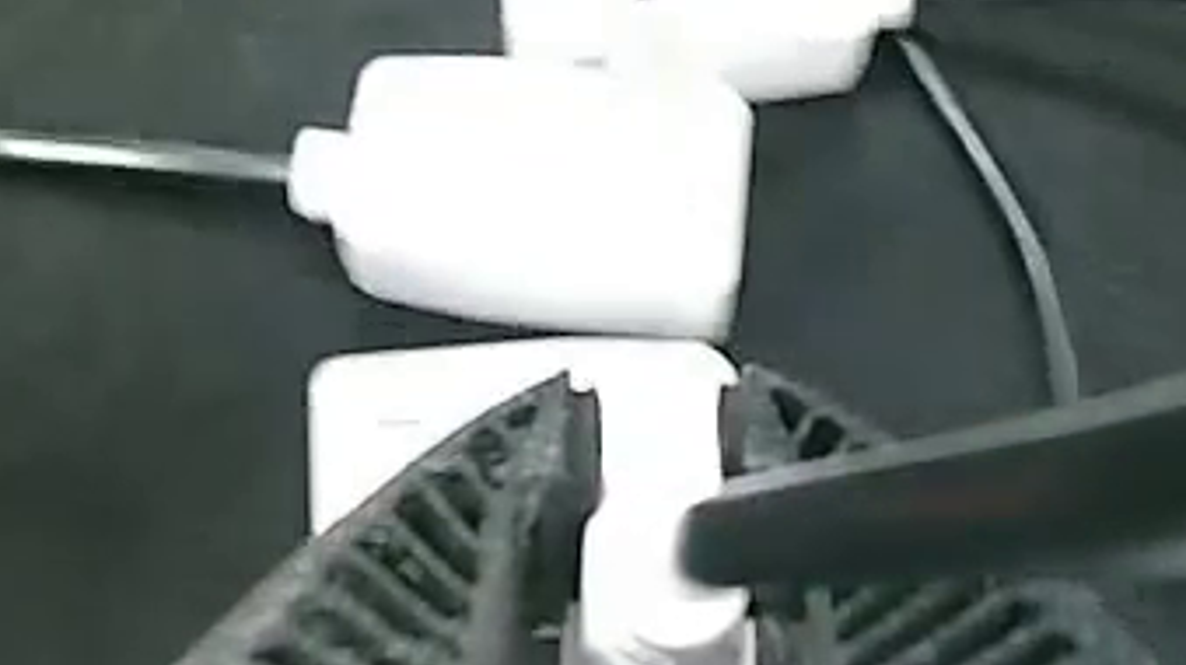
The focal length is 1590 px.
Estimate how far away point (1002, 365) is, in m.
0.213
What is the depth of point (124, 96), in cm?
21.5
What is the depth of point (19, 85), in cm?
21.3
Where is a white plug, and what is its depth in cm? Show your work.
Location: (491, 187)
Opposite edges: (292, 177), (746, 205)
Size in the image = √((746 − 292)² + (205 − 177)²) = 455 px
True size ≈ 5.9 cm
Distance = focal length × true size / size in the image = 1590 × 5.9 / 455 = 20.6 cm
